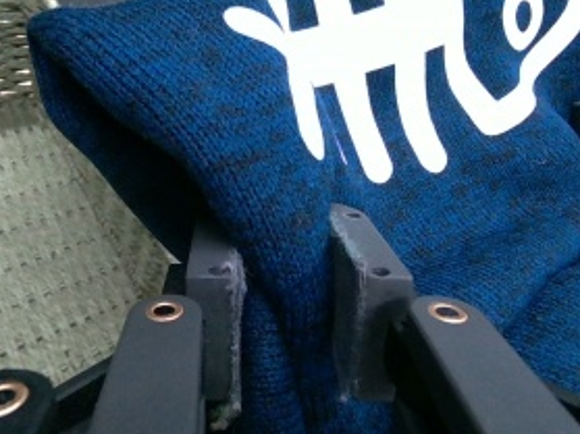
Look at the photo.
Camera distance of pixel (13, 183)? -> Around 288 mm
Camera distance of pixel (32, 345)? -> Around 239 mm
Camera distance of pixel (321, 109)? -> Around 99 mm
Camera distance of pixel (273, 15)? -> Around 94 mm
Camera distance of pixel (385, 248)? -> Around 85 mm
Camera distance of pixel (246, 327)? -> Around 87 mm
